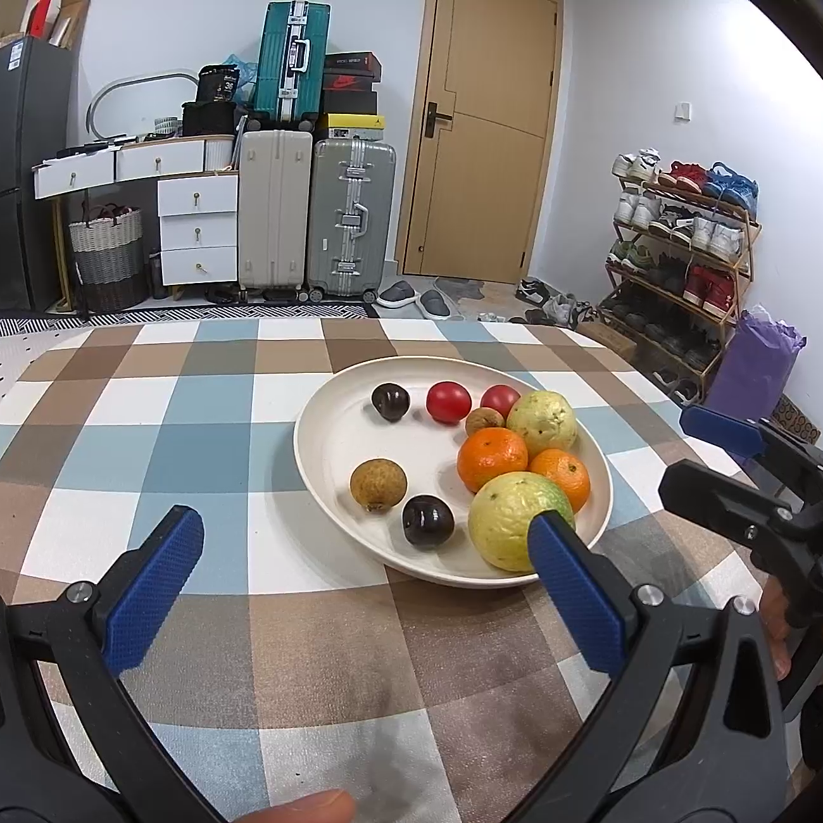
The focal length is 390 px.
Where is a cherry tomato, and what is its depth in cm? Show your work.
Location: (447, 404)
Endpoints: (427, 398), (471, 407)
Apparent size = √((471 − 427)² + (407 − 398)²) = 45 px
Actual size ≈ 3.2 cm
Distance = focal length × actual size ÷ apparent size = 390 × 3.2 ÷ 45 = 27.7 cm
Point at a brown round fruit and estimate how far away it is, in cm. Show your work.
Location: (376, 481)
Endpoints: (351, 493), (405, 475)
Apparent size = √((405 − 351)² + (493 − 475)²) = 57 px
Actual size ≈ 2.8 cm
Distance = focal length × actual size ÷ apparent size = 390 × 2.8 ÷ 57 = 19.2 cm
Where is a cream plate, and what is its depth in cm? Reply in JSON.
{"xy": [338, 430], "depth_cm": 24.9}
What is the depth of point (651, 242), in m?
1.312
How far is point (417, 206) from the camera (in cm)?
201.8
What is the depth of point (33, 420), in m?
0.222
